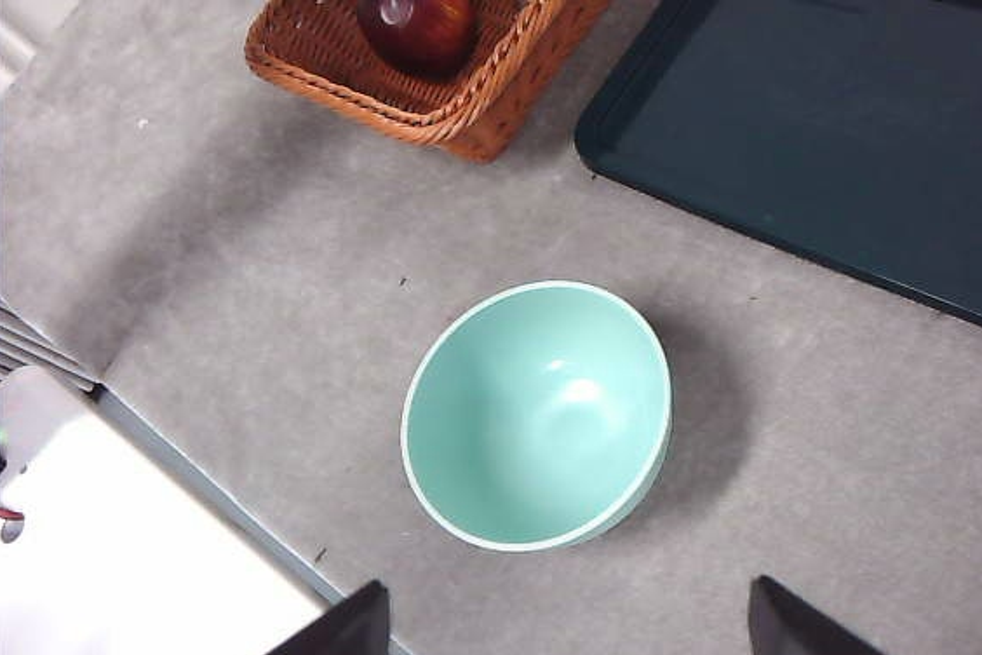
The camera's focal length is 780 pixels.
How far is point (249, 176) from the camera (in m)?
0.524
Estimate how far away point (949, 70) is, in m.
0.372
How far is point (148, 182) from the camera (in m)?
0.560
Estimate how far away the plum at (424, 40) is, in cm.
44.7
